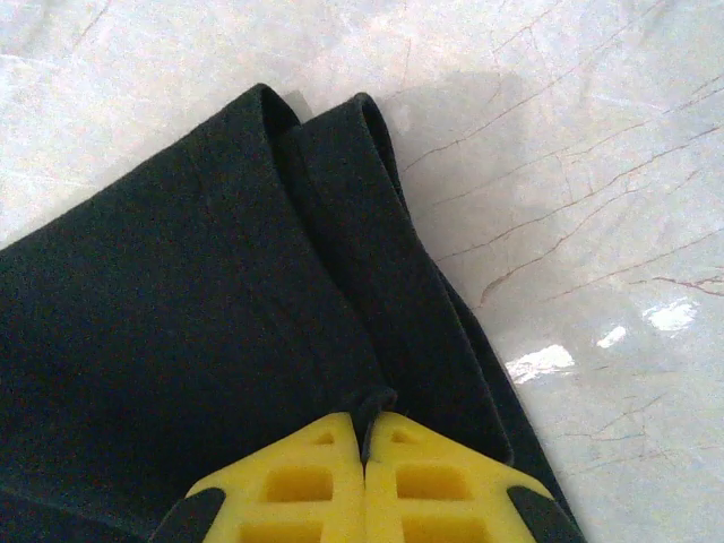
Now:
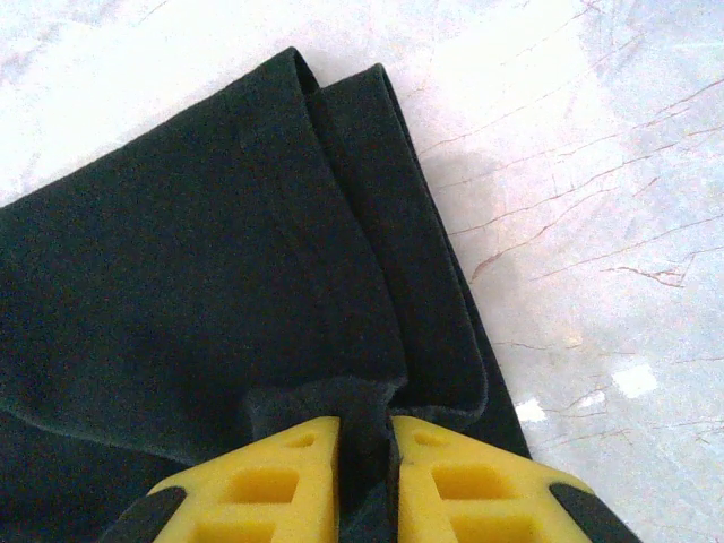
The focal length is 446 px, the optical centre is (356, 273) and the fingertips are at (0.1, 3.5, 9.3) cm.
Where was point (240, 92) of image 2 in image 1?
[201, 141]
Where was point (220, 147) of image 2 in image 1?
[183, 206]
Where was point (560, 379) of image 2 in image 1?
[589, 402]
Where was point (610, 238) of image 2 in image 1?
[640, 245]
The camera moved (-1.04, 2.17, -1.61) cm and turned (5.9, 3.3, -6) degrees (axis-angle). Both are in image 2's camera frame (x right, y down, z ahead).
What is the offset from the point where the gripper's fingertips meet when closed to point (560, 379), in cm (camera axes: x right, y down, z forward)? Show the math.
Match in image 1: (589, 402)
Lens distortion: small
With the camera's turn undone = (589, 402) rotated by (-5.9, -3.3, 6) degrees = (548, 472)
Parallax in y = 472 - 379 = 93 px
Pixels from centre = 472 - 273 = 199 px
Depth = (focal length * move down - pixels from centre * move ahead) / parallax = (446 * 2.17 - 199 * (-1.61)) / 93 = (967.82 - (-320.39)) / 93 = 1288.21 / 93 = 13.9 cm
Right of the camera = (x - centre x) * depth / focal length = (560 - 356) * 13.9 / 446 = 6.4 cm
Down from the camera = (y - centre y) * depth / focal length = (379 - 273) * 13.9 / 446 = 3.3 cm
From the fingertips = (right, down, depth) - fingertips = (6.4, 3.3, 13.9) - (0.1, 3.5, 9.3) = (6.3, -0.2, 4.6) cm
Between the fingers? no
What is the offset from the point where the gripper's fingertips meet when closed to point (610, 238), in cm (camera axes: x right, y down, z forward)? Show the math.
Match in image 1: (640, 245)
Lens distortion: small
With the camera's turn undone = (640, 245) rotated by (-5.9, -3.3, 6) degrees = (605, 319)
Parallax in y = 319 - 238 = 81 px
Pixels from centre = 319 - 273 = 46 px
Depth = (focal length * move down - pixels from centre * move ahead) / parallax = (446 * 2.17 - 46 * (-1.61)) / 81 = (967.82 - (-74.06)) / 81 = 1041.88 / 81 = 12.9 cm
Right of the camera = (x - centre x) * depth / focal length = (610 - 356) * 12.9 / 446 = 7.3 cm
Down from the camera = (y - centre y) * depth / focal length = (238 - 273) * 12.9 / 446 = -1.0 cm
From the fingertips = (right, down, depth) - fingertips = (7.3, -1.0, 12.9) - (0.1, 3.5, 9.3) = (7.2, -4.5, 3.6) cm
Between the fingers? no
